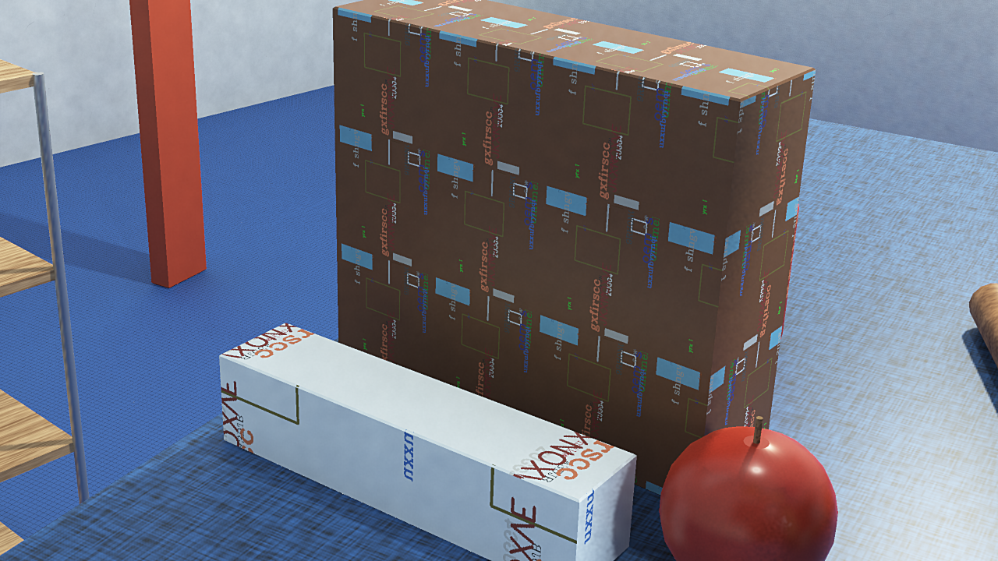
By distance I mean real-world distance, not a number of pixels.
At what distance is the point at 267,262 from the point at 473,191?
2.55 metres

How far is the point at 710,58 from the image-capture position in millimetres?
543

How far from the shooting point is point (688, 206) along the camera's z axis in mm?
519

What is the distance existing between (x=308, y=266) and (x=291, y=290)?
13.0 cm

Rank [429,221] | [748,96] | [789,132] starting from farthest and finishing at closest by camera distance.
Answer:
[429,221] > [789,132] > [748,96]

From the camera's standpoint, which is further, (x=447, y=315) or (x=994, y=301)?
(x=994, y=301)

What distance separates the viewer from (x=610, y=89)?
52.4 cm

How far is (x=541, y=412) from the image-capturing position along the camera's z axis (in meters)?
0.60

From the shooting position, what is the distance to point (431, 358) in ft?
2.08

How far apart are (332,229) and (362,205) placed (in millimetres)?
2667

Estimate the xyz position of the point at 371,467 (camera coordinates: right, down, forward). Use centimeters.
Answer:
(-5.1, 7.5, 54.9)

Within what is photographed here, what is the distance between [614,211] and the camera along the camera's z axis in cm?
54.1

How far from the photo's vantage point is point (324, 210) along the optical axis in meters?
3.38

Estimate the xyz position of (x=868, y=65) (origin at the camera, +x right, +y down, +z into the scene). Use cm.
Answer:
(103.3, -60.3, 381.3)

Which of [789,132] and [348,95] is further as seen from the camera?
[348,95]

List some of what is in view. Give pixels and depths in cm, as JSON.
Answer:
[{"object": "box", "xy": [567, 216], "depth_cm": 55.7}]

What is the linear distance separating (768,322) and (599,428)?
0.08 metres

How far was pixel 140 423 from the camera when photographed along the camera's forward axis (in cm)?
241.8
